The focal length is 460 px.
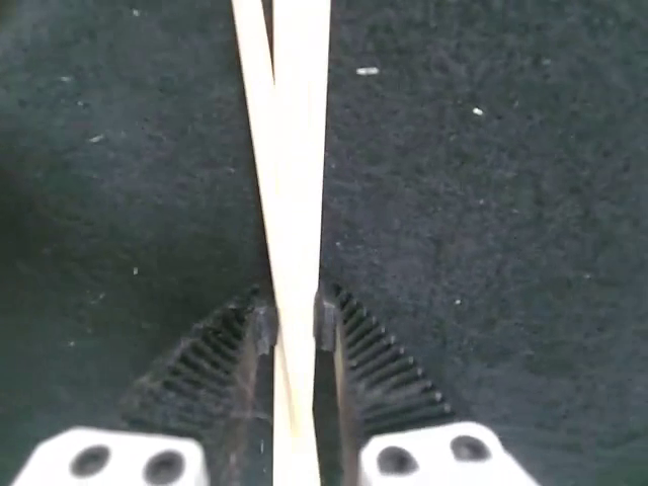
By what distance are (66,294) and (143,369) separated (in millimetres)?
28

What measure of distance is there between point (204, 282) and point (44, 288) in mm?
41

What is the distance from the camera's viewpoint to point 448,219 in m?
0.106

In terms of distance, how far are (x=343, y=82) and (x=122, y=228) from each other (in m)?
0.062

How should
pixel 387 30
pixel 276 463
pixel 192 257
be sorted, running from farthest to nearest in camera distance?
pixel 276 463
pixel 192 257
pixel 387 30

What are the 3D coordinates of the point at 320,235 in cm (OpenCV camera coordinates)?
(0.1, 0.0, 10.7)

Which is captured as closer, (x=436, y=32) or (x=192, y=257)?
(x=436, y=32)

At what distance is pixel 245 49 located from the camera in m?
0.092

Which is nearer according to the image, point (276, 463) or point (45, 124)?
point (45, 124)

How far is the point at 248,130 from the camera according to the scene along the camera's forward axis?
98 mm

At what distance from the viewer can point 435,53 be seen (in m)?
0.091

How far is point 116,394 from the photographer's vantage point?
0.427ft

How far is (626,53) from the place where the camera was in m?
0.090

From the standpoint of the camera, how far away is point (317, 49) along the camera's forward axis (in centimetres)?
9.0

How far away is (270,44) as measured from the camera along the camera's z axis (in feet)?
0.304

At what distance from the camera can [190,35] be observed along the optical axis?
0.092m

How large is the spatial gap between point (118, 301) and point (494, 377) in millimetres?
102

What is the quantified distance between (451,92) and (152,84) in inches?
2.43

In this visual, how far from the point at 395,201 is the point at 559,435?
90 millimetres

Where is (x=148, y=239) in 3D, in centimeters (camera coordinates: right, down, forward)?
(-4.1, 0.1, 11.1)

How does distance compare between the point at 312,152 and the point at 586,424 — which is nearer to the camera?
the point at 312,152

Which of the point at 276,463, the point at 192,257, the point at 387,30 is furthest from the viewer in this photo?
the point at 276,463

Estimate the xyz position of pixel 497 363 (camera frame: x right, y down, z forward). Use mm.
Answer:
(48, 34, 123)
